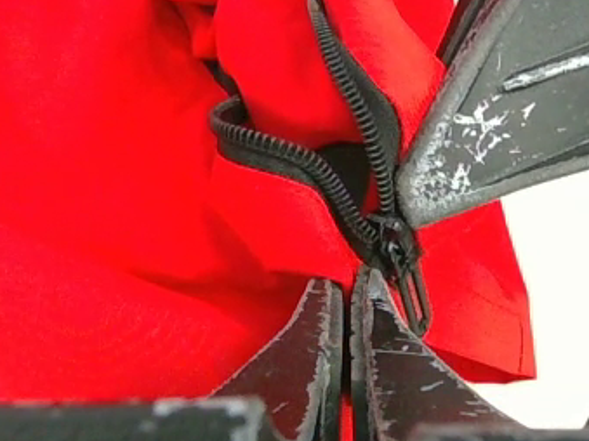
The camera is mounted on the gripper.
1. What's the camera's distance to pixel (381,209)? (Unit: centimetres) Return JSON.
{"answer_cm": 14.6}
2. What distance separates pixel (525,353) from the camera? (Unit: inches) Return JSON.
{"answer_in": 11.3}
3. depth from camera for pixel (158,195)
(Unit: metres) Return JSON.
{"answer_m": 0.255}
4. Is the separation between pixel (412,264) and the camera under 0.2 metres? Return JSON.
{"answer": true}
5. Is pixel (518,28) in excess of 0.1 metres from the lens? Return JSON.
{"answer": true}
